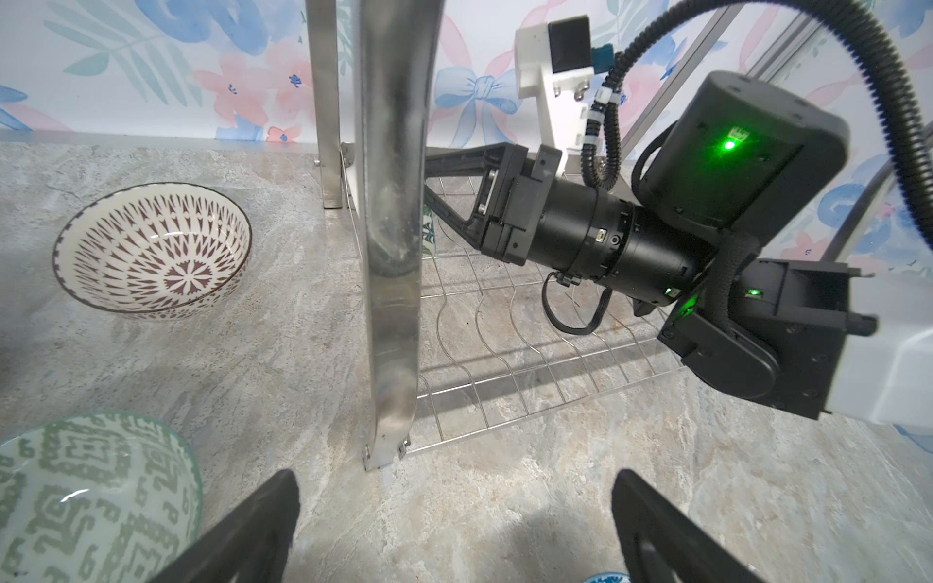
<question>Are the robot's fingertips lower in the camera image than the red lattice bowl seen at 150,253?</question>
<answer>yes</answer>
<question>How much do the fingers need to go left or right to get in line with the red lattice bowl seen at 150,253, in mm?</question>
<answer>left by 254 mm</answer>
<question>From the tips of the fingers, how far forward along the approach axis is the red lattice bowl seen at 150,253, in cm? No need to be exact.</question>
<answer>20 cm</answer>
